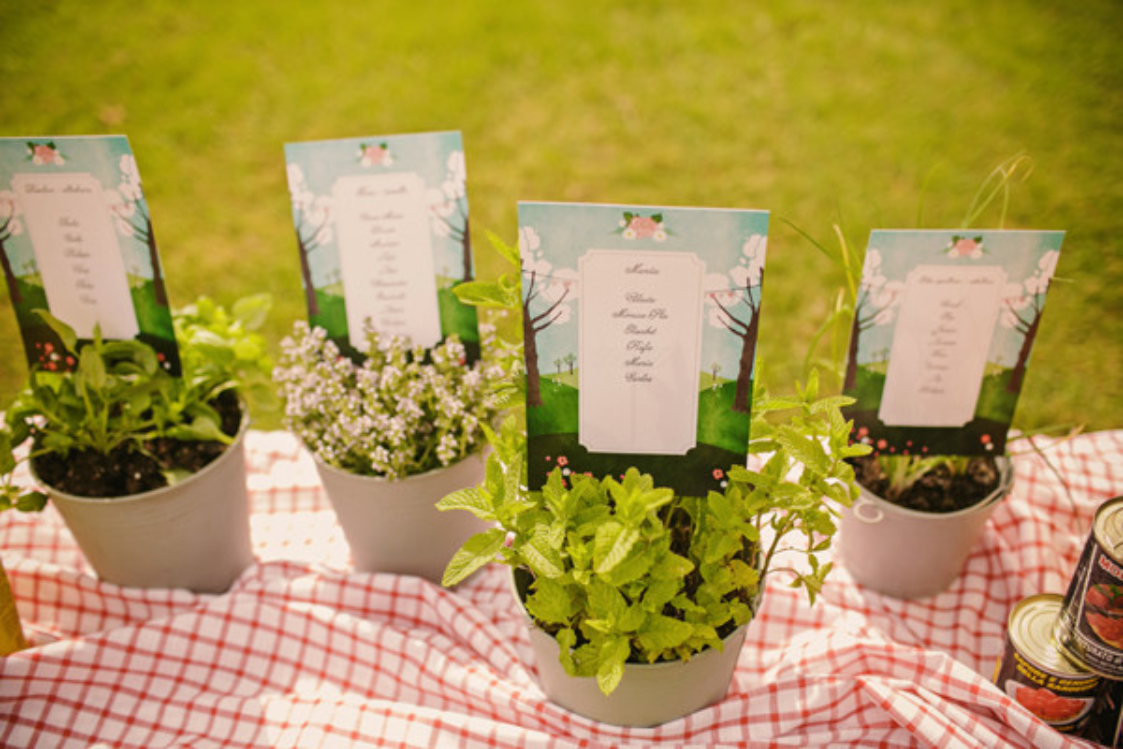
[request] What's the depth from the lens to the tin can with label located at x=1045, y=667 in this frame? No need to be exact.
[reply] ~70 cm
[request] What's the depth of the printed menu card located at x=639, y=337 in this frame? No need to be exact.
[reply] ~70 cm
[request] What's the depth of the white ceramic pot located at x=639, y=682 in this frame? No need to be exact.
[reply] ~72 cm
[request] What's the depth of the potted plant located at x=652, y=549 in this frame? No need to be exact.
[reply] ~67 cm
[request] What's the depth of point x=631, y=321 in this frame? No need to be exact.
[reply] ~69 cm
